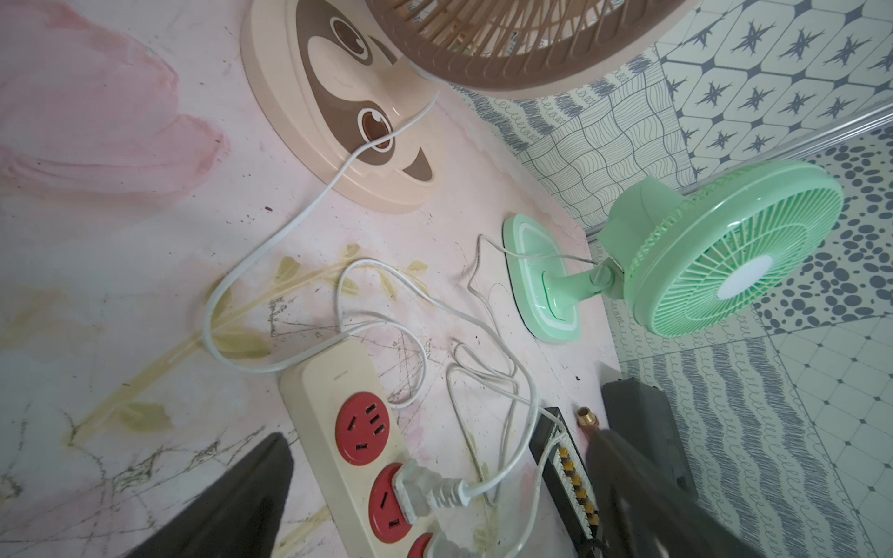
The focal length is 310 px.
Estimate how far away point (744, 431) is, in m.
0.600
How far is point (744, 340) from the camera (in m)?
0.638
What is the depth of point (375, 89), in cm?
29.7
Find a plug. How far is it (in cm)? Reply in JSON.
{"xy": [423, 491], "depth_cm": 17.6}
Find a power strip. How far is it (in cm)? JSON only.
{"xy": [333, 394], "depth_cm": 18.2}
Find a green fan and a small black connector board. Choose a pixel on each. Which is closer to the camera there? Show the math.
Green fan: at (702, 252), depth ≈ 29.9 cm
Small black connector board: at (565, 475), depth ≈ 36.6 cm
Comparison: 29.9 < 36.6
Closer to the camera: green fan
